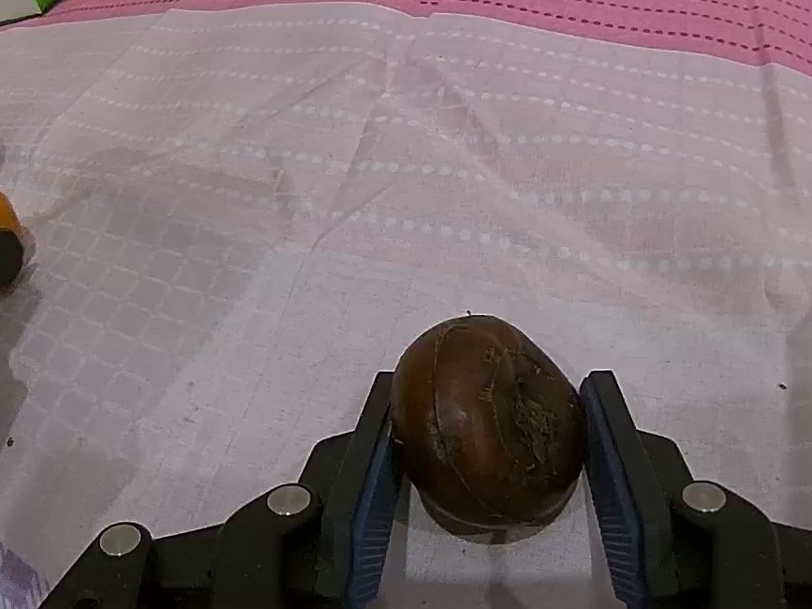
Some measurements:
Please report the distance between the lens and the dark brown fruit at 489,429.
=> Around 9 centimetres
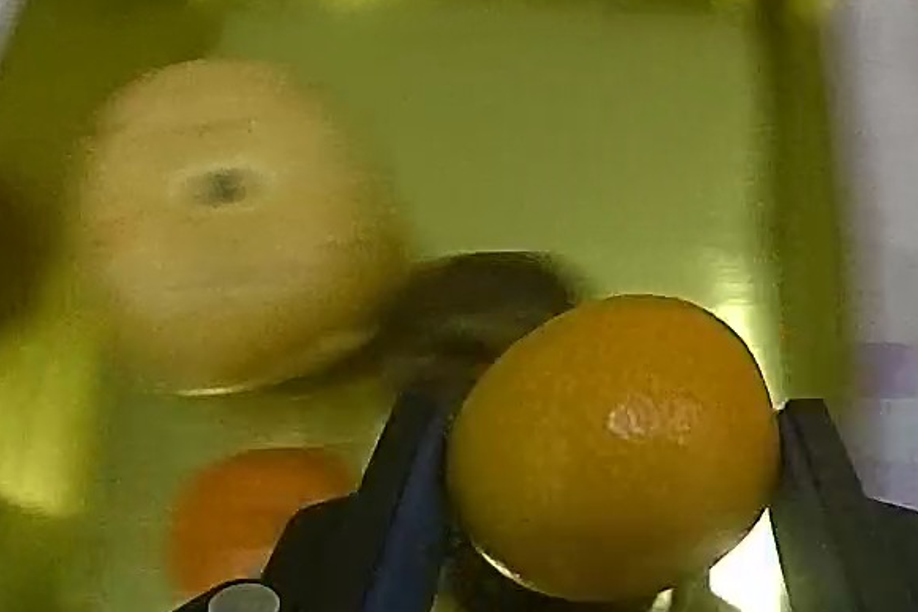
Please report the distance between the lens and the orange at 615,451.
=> Around 10 centimetres
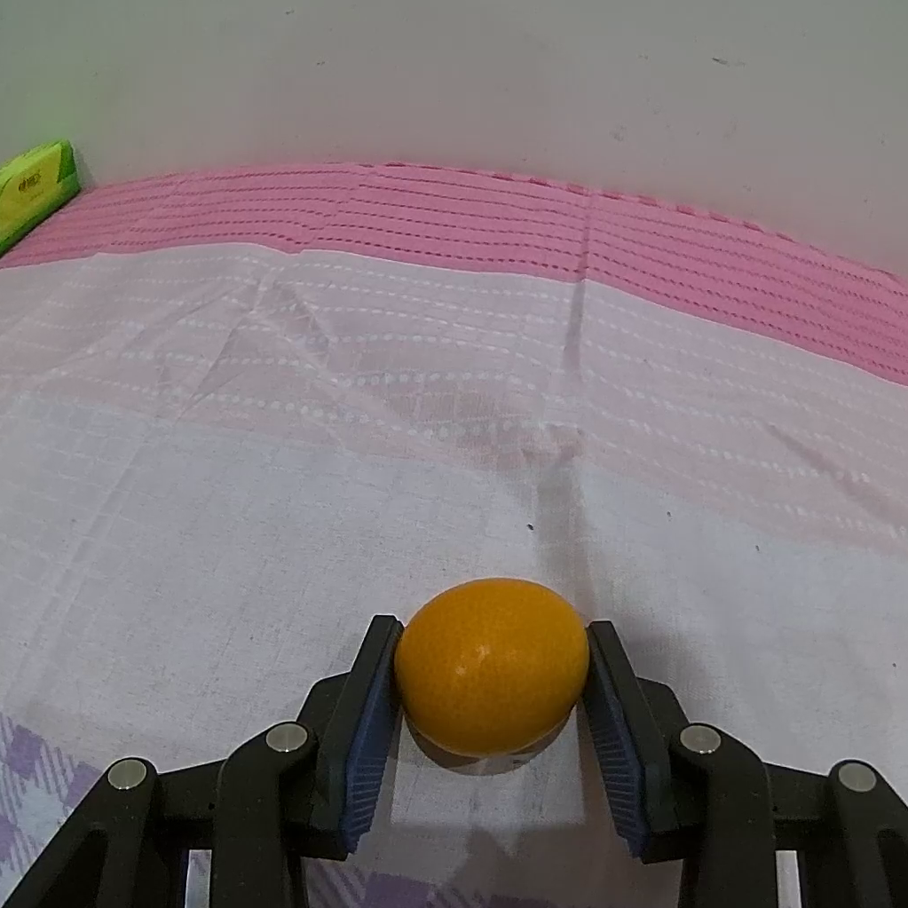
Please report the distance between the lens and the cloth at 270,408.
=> Around 17 centimetres
